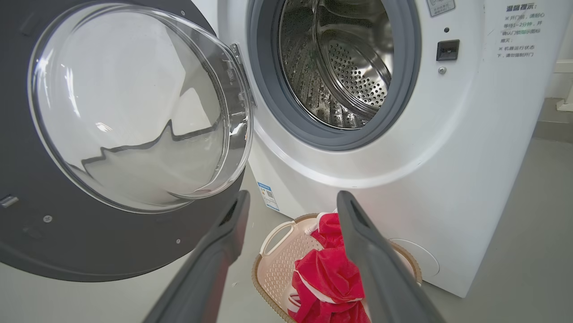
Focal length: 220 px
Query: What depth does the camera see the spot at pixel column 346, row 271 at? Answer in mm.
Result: 371
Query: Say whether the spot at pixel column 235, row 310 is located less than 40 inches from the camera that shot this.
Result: yep
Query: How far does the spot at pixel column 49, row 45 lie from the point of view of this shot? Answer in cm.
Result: 21.7
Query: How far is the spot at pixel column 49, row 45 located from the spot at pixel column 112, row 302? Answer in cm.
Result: 72.9
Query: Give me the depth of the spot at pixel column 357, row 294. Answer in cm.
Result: 37.0
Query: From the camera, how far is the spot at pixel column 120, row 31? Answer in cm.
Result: 27.5
